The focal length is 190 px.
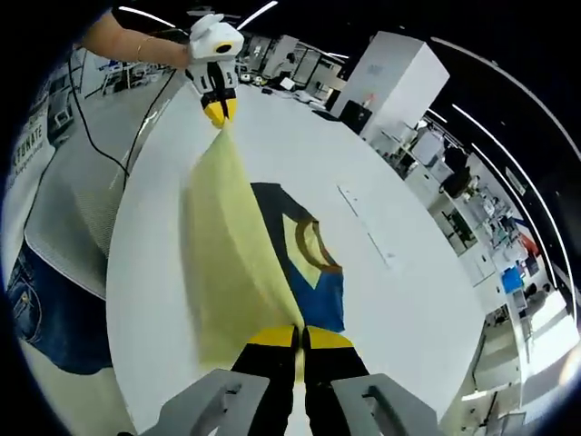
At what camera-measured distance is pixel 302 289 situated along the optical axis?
30.3 centimetres

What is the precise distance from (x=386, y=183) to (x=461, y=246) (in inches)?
107.62

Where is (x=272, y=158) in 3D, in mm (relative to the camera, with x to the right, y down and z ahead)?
(-73, -224, 523)

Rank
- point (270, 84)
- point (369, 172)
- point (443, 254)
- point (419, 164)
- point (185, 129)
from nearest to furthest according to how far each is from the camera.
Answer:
point (185, 129) → point (443, 254) → point (369, 172) → point (270, 84) → point (419, 164)

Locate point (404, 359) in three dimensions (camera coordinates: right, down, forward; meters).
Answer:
(0.217, 0.251, 0.287)

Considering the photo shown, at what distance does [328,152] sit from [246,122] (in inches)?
13.76

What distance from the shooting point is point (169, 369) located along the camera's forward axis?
0.16 m

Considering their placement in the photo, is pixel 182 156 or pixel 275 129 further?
pixel 275 129

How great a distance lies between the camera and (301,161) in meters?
0.58

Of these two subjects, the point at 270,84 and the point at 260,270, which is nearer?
the point at 260,270

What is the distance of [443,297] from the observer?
1.515ft

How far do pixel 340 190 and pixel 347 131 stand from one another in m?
0.82

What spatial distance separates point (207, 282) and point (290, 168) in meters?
0.40

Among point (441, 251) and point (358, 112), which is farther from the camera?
point (358, 112)

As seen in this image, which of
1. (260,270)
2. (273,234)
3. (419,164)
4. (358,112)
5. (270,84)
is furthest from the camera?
(358,112)

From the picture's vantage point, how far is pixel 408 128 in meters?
1.90

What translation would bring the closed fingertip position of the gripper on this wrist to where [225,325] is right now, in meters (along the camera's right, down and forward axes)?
(-0.090, 0.043, 0.056)

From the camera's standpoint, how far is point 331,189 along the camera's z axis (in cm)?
54.0

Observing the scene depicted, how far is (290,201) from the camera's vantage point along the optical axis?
425 millimetres

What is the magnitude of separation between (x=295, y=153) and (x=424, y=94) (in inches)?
120.35

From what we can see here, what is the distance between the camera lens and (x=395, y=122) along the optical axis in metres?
2.27

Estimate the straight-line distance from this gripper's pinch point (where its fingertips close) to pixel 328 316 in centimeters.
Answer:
17.9

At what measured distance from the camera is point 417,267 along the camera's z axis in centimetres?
48.7

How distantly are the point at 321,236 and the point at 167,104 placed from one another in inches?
34.79

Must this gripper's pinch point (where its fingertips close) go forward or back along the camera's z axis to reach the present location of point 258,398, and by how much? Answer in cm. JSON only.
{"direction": "back", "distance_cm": 8.3}

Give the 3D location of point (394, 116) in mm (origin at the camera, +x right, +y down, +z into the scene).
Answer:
(1434, -1771, 2189)

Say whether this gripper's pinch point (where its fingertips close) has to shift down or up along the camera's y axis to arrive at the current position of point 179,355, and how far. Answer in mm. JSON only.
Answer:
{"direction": "down", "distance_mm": 96}
